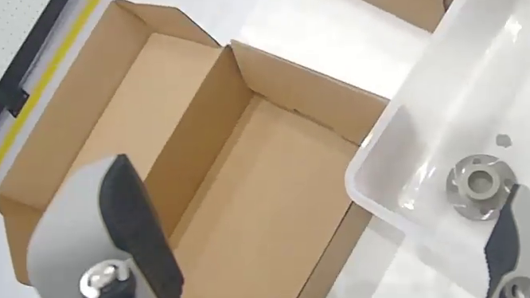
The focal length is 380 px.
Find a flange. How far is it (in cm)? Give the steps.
Location: (477, 176)
Opposite edges: (463, 216), (493, 156)
Span in the image = sqrt((493 - 463)**2 + (216 - 156)**2) = 67 px
Physical span ~ 5.3 cm
Distance from the camera = focal length * physical span / span in the image = 380 * 5.3 / 67 = 30.1 cm
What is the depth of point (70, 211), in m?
0.090
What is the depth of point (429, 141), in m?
0.341
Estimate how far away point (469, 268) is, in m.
0.302
